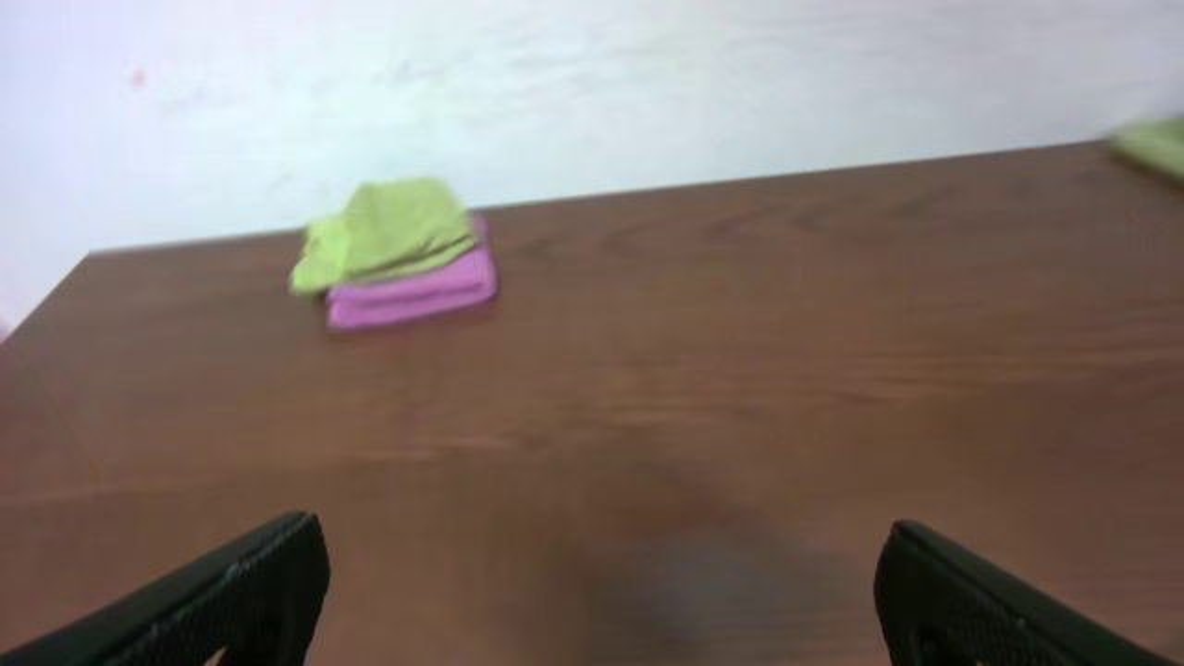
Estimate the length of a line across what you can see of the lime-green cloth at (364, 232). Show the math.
True size ≈ 16.0 cm
Edges: (306, 243), (466, 215)
Size in the image = √((466 − 306)² + (243 − 215)²) = 162 px
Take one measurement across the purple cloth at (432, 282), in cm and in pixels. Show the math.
True size ≈ 15.0 cm
Edges: (344, 328), (489, 253)
Size in the image = √((489 − 344)² + (328 − 253)²) = 163 px
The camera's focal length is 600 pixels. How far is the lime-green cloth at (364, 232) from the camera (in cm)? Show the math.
Depth = focal length × true size ÷ size in the image = 600 × 16.0 ÷ 162 = 59.3 cm
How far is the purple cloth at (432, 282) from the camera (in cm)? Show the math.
Depth = focal length × true size ÷ size in the image = 600 × 15.0 ÷ 163 = 55.2 cm
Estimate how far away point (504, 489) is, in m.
0.42
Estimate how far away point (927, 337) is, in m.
0.50
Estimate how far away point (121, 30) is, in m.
0.60
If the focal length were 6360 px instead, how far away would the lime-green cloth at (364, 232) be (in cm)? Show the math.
Depth = focal length × true size ÷ size in the image = 6360 × 16.0 ÷ 162 = 628.1 cm
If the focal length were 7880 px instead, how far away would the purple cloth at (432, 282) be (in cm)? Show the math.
Depth = focal length × true size ÷ size in the image = 7880 × 15.0 ÷ 163 = 725.2 cm
